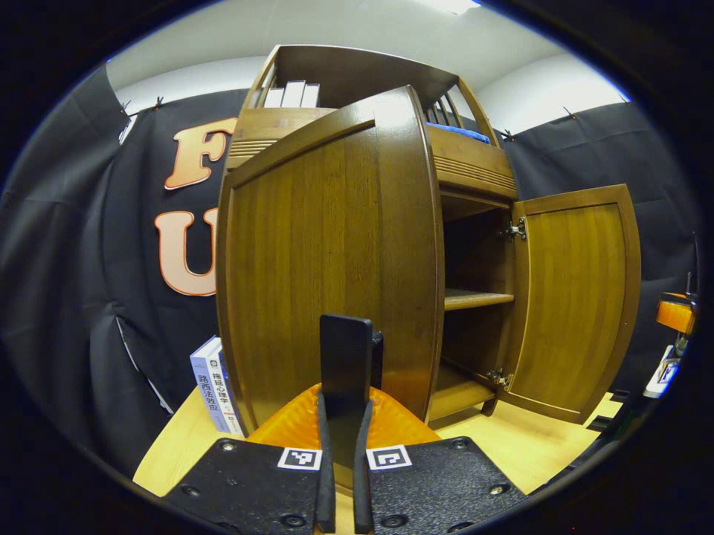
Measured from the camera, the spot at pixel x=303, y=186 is 8 inches away.
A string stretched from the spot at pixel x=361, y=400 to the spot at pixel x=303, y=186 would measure 8 inches.
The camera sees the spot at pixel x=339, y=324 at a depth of 4 inches.
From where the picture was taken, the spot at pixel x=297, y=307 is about 8 inches away.
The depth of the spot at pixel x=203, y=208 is 25 inches.
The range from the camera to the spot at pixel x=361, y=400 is 4 inches.
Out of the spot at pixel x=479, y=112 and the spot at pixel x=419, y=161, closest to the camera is the spot at pixel x=419, y=161.
